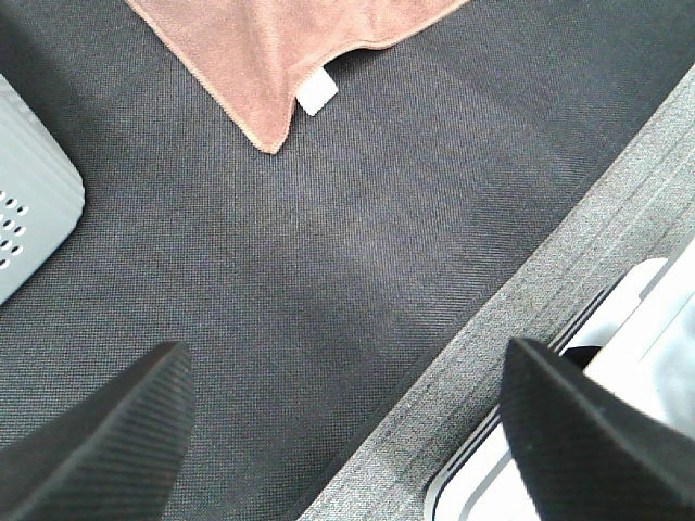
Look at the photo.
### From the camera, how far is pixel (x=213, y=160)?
37.2 centimeters.

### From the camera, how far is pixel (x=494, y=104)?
37.9 centimeters.

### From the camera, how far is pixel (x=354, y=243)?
34.9 centimeters.

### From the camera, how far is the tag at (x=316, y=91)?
37.6 centimeters.

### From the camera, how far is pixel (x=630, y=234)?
34.7 centimeters.

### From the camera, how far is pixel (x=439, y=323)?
33.0 centimeters.

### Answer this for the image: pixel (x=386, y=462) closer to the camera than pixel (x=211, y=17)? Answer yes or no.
Yes.

